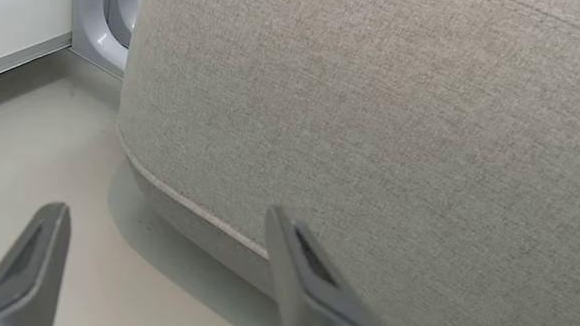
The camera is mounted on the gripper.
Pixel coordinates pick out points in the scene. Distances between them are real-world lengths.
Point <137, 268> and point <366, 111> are 283 mm apart.
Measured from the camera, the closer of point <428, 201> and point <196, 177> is point <428, 201>.
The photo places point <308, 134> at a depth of 315 mm.
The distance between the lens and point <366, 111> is 297 mm.
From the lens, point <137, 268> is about 461 mm away.
